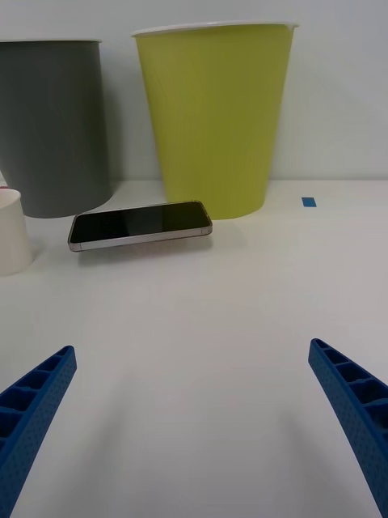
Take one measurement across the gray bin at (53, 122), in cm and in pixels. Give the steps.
Physical size: about 22.9 cm
Edge pixels: (43, 40), (60, 217)
Apparent size = sqrt((60 - 43)^2 + (217 - 40)^2) = 178 px
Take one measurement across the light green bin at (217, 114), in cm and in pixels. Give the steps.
Physical size: about 22.9 cm
Edge pixels: (214, 24), (229, 219)
Apparent size = sqrt((229 - 214)^2 + (219 - 24)^2) = 196 px
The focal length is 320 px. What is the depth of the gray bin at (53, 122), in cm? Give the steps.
Depth = focal length * physical size / apparent size = 320 * 22.9 / 178 = 41.2 cm
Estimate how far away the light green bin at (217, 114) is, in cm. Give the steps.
Depth = focal length * physical size / apparent size = 320 * 22.9 / 196 = 37.4 cm
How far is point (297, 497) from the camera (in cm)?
16.9
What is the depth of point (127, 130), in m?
0.57
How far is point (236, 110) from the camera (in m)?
0.37
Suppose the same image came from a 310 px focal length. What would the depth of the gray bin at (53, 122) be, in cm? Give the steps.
Depth = focal length * physical size / apparent size = 310 * 22.9 / 178 = 39.9 cm
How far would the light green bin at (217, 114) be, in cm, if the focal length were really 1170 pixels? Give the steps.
Depth = focal length * physical size / apparent size = 1170 * 22.9 / 196 = 136.7 cm
